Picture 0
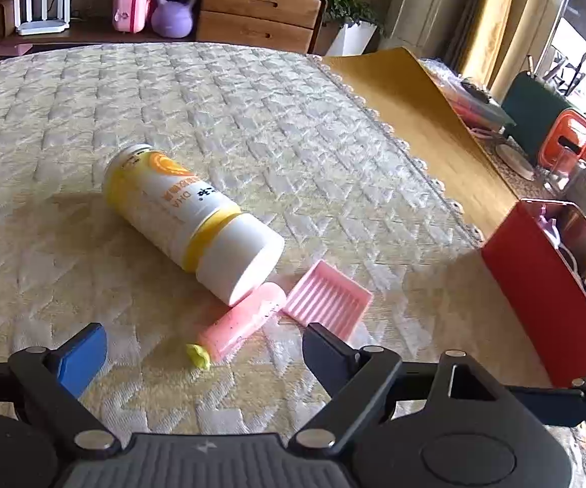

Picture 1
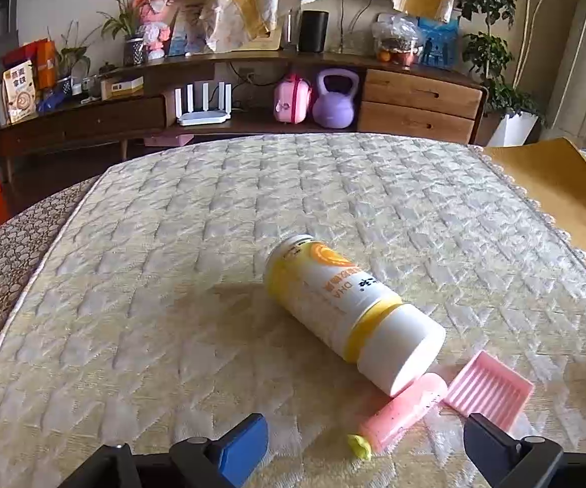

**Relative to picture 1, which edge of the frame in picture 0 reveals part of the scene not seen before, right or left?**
Right

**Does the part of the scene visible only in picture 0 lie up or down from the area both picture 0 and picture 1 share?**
Down

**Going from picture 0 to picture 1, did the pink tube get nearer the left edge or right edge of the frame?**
Right edge

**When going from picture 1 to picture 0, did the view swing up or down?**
Down

